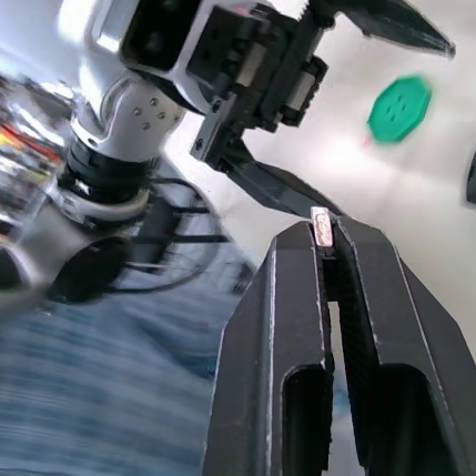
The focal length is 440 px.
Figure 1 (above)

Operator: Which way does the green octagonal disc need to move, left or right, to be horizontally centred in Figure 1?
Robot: Left
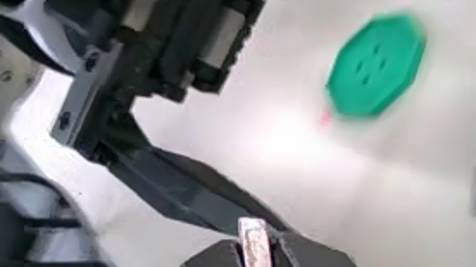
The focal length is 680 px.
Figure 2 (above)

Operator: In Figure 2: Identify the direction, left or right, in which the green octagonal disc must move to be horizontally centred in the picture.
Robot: Left
